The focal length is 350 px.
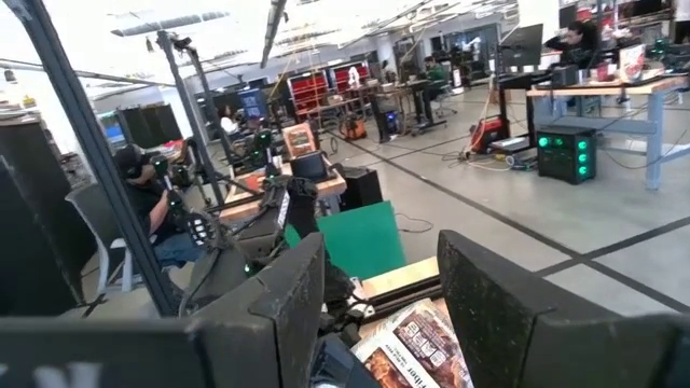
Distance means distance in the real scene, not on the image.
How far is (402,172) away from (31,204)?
3990mm

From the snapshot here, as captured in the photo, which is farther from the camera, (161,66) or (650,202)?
(161,66)

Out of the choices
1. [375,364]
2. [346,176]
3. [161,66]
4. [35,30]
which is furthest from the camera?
[161,66]

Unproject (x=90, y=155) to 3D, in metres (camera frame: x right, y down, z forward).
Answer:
(-0.477, -0.068, 0.650)

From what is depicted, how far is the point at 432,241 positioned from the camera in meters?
2.933

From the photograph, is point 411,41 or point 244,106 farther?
point 411,41

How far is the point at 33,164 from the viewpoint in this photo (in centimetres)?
329.1

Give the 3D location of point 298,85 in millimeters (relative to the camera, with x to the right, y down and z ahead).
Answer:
(-734, -1705, 5593)

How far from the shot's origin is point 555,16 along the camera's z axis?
155.04 inches

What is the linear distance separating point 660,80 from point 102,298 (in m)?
5.105

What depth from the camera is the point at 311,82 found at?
5597mm

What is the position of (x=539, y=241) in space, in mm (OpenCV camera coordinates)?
(1454, 371, 2579)

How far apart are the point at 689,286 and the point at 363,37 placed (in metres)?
4.956

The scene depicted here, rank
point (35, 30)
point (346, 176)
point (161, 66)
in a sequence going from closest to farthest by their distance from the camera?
point (35, 30) < point (346, 176) < point (161, 66)

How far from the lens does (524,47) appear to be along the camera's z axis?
374.6 cm

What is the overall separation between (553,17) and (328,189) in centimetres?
364.0

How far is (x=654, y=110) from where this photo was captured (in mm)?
2723

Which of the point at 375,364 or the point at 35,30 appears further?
the point at 35,30

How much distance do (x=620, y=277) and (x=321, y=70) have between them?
4740mm

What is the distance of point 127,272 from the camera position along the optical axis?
224.2 cm

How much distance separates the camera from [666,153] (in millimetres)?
2907

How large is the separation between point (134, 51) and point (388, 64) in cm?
379.5

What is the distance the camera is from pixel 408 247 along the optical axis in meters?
2.946
